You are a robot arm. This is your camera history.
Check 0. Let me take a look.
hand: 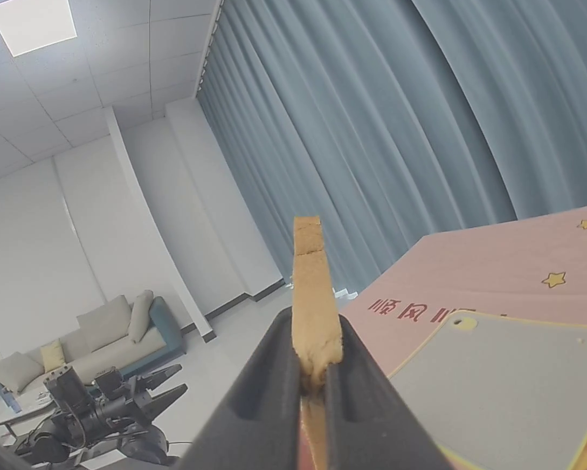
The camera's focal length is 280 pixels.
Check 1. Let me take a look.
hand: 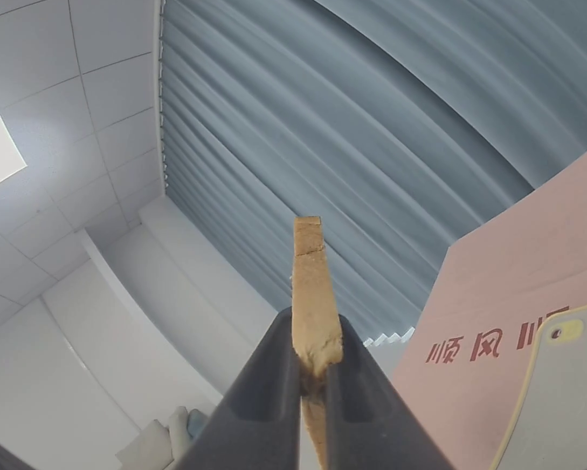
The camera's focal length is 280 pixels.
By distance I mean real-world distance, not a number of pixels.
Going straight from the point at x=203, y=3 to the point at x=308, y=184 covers 1.2m.
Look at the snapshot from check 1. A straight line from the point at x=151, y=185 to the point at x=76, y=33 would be 2.2m long.
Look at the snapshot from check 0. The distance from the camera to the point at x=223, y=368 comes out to 2.3m.
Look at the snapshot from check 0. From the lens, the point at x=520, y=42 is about 0.6m away.
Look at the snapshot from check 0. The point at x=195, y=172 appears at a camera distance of 3.5m.
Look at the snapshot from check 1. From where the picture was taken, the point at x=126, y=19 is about 1.4m away.
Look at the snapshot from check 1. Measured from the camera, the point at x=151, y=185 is 3.3m away.
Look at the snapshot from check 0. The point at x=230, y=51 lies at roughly 2.2m from the camera.
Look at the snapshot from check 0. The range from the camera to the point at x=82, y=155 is 3.2m.
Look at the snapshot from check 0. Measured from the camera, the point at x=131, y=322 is 2.7m away.
